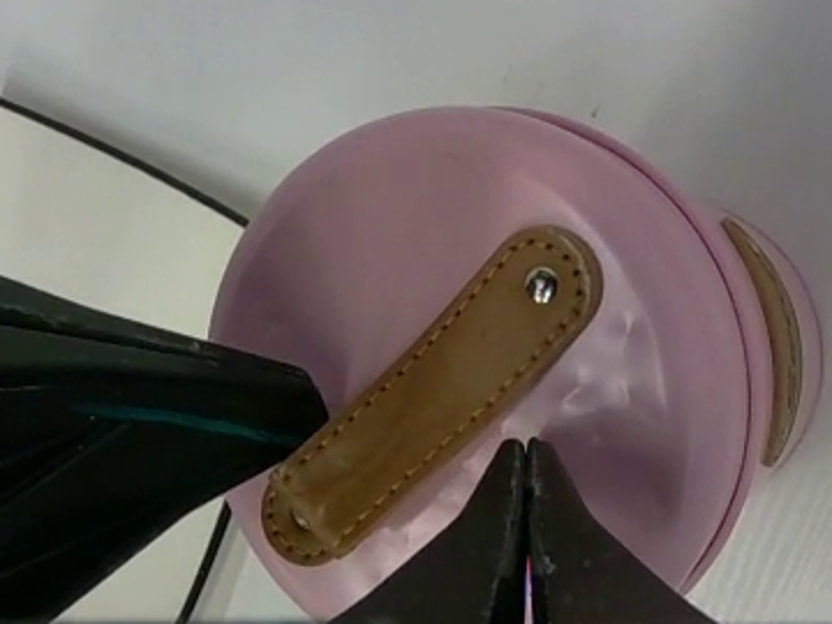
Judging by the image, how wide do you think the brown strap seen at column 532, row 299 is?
Around 1.8 cm.
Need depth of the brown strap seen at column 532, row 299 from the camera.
Around 14.7 cm.
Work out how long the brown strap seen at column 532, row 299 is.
Around 7.4 cm.
